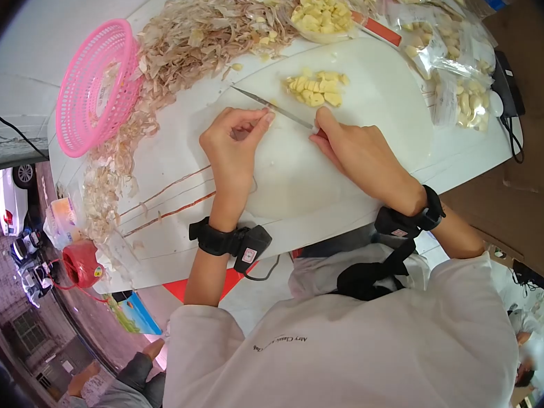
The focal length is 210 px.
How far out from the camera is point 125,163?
0.310 meters

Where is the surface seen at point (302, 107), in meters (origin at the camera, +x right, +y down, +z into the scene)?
(0.039, -0.125, 0.254)

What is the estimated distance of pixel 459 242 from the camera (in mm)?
204

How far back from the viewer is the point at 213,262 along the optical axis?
0.958ft

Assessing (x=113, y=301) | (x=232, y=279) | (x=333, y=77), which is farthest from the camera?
(x=113, y=301)

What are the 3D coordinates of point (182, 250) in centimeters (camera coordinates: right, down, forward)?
(-15.3, 7.8, 33.5)

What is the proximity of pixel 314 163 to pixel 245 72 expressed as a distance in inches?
6.50

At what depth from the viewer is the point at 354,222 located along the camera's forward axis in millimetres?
283

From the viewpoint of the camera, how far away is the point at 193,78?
269 mm

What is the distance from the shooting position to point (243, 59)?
0.256 m

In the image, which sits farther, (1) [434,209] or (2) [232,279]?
(2) [232,279]

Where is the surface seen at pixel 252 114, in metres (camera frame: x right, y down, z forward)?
(-0.023, -0.105, 0.235)

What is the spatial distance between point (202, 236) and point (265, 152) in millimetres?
138

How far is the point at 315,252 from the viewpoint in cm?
44.7

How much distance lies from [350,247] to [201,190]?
1.032 feet

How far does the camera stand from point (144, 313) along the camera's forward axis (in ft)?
2.605

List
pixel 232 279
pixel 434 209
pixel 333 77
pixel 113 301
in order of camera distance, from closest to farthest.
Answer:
pixel 434 209
pixel 333 77
pixel 232 279
pixel 113 301

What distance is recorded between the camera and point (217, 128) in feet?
0.713

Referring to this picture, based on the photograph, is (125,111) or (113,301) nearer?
(125,111)

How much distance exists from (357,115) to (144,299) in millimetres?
1556

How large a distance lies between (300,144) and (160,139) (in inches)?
8.78

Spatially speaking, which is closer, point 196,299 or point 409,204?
point 409,204

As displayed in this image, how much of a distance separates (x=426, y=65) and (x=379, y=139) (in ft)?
0.558
